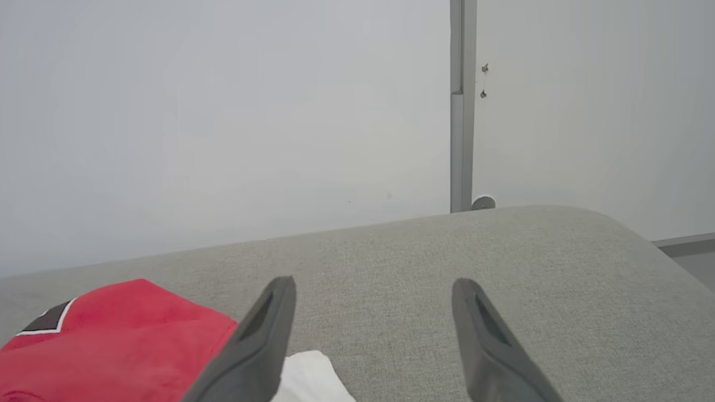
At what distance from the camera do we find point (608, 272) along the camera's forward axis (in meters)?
0.356

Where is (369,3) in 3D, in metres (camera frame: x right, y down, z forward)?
(0.016, -0.252, 0.522)

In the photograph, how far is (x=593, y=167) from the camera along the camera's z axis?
745 millimetres

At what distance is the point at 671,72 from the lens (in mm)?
674

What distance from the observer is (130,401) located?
0.660ft

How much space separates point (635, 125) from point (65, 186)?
0.937 m

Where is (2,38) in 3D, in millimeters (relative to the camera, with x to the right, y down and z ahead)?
(-425, -195, 484)

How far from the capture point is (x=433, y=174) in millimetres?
642

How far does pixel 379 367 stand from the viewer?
27.6 cm

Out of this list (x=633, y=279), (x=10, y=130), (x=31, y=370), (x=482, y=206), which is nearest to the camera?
(x=31, y=370)

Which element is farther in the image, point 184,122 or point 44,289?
point 184,122

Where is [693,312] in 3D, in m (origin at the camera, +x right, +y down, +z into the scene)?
(0.272, 0.090, 0.307)

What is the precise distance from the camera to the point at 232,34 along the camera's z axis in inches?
20.38

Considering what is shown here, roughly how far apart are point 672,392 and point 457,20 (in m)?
0.504

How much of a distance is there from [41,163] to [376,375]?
1.835 feet

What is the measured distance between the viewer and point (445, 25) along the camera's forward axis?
546 millimetres

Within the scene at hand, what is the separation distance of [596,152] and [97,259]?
87.4 centimetres

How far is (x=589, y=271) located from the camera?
0.359 metres

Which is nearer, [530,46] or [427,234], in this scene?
[427,234]

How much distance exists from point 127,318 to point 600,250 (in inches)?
16.63

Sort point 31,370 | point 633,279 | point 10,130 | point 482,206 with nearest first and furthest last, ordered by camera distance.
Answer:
point 31,370
point 633,279
point 10,130
point 482,206

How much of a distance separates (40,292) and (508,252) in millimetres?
490

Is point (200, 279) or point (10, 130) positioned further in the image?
point (10, 130)
